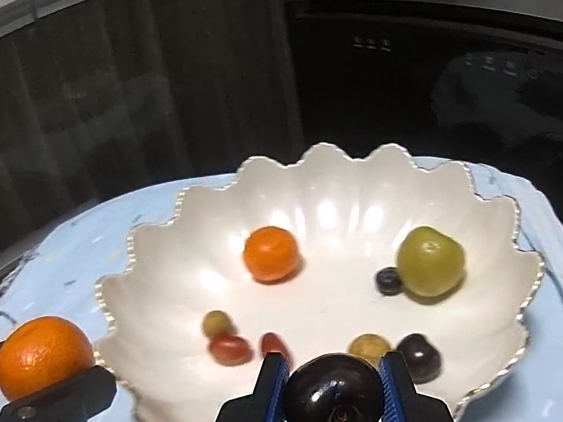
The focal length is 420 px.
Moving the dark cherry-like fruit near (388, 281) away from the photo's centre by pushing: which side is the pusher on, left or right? left
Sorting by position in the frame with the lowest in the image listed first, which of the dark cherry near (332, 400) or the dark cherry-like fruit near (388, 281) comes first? the dark cherry
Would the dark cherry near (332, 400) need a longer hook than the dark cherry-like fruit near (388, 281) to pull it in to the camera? no
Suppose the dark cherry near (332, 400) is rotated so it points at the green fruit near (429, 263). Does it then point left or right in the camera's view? right
